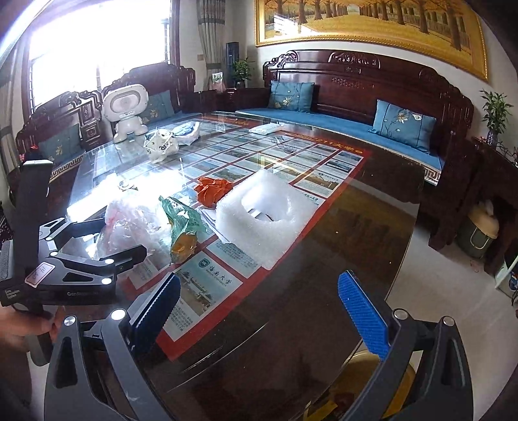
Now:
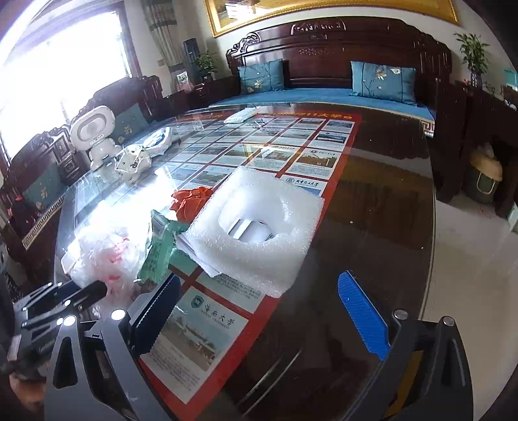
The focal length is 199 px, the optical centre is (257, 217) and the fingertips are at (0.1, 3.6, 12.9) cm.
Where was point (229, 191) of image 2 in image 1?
[252, 183]
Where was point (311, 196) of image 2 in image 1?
[311, 203]
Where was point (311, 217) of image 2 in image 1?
[306, 215]
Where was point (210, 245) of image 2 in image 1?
[233, 214]
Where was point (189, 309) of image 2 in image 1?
[196, 267]
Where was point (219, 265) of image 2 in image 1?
[232, 233]
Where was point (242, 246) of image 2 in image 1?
[255, 220]
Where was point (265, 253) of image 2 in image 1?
[270, 228]
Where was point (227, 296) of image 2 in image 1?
[229, 263]
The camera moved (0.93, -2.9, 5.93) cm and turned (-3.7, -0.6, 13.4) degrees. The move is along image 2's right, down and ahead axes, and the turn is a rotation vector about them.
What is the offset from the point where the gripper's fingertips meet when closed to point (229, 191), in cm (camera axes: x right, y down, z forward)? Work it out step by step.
In image 1: (252, 183)
Lens distortion: small
Without the rotation = (252, 183) rotated by (3.7, 0.6, -13.4) degrees = (245, 172)
Disparity in y = 172 - 191 = -19 px
Pixels from centre = 172 - 217 = -45 px
Depth = (focal length * move down - pixels from centre * move ahead) / disparity = (199 * (-2.9) - (-45) * 5.93) / (-19) = (-577.1 - (-266.85)) / (-19) = -310.25 / (-19) = 16.3 cm
Right of the camera = (x - centre x) * depth / focal length = (229 - 257) * 16.3 / 199 = -2.3 cm
Down from the camera = (y - centre y) * depth / focal length = (191 - 217) * 16.3 / 199 = -2.1 cm
Offset = (right, down, depth) - fingertips = (-2.3, -2.1, 16.3) - (0.1, 3.6, 12.9) = (-2.4, -5.7, 3.4) cm
Would closing now pinch that exact spot? no
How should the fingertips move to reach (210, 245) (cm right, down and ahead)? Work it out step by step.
In image 1: (233, 214)
Lens distortion: small
Without the rotation = (233, 214) rotated by (3.7, 0.6, -13.4) degrees = (234, 207)
Disparity in y = 207 - 245 = -38 px
Pixels from centre = 207 - 217 = -10 px
Depth = (focal length * move down - pixels from centre * move ahead) / disparity = (199 * (-2.9) - (-10) * 5.93) / (-38) = (-577.1 - (-59.3)) / (-38) = -517.8 / (-38) = 13.6 cm
Right of the camera = (x - centre x) * depth / focal length = (210 - 257) * 13.6 / 199 = -3.2 cm
Down from the camera = (y - centre y) * depth / focal length = (245 - 217) * 13.6 / 199 = 1.9 cm
Offset = (right, down, depth) - fingertips = (-3.2, 1.9, 13.6) - (0.1, 3.6, 12.9) = (-3.3, -1.7, 0.7) cm
Would closing now pinch that exact spot? maybe
